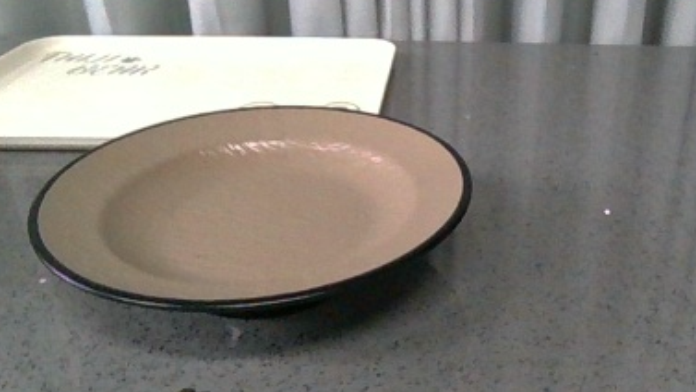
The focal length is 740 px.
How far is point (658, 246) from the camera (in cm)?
43.0
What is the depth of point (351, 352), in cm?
34.4
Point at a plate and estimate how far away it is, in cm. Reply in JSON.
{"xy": [237, 211], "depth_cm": 42.0}
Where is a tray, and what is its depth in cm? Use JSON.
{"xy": [63, 91], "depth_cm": 64.8}
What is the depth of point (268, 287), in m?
0.33
